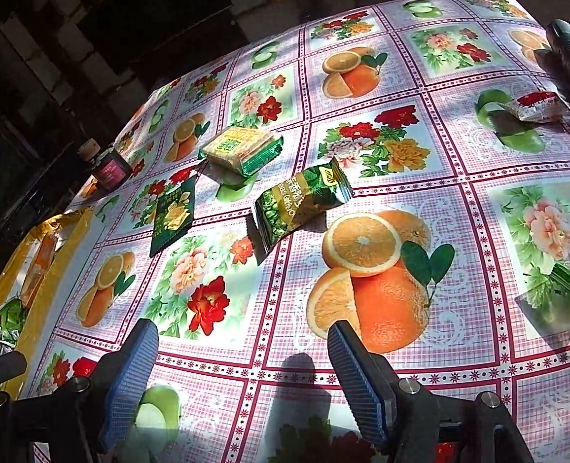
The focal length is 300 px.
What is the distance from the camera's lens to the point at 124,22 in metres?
1.84

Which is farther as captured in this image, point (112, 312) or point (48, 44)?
point (48, 44)

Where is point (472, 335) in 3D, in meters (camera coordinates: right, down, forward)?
(0.089, 0.046, 0.116)

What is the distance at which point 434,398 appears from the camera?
0.07 metres

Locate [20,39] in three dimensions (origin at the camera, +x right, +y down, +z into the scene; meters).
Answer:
(-2.564, -2.061, 1.702)

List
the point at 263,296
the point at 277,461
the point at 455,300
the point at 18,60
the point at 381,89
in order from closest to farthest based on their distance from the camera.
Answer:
the point at 277,461, the point at 455,300, the point at 263,296, the point at 381,89, the point at 18,60

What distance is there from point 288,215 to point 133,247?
0.19m

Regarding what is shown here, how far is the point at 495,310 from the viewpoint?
11.7cm

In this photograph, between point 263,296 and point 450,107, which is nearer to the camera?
point 263,296

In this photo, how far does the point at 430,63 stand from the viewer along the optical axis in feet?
0.82

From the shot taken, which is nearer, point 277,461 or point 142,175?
point 277,461

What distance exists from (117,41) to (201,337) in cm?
285.2

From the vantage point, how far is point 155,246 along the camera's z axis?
25.7cm

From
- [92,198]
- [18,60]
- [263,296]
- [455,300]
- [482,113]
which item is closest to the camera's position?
[455,300]

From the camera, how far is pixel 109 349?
0.20m

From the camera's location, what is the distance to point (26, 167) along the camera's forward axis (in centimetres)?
244.1

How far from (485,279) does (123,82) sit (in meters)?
3.08

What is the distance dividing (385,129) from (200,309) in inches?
8.28

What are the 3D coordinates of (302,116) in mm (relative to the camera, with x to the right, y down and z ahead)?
(22, -125, 313)

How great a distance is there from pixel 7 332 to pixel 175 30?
253.2 cm

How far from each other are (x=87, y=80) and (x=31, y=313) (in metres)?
3.09

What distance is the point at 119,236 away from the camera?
320 millimetres

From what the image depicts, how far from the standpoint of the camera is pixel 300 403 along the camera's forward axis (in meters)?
0.13
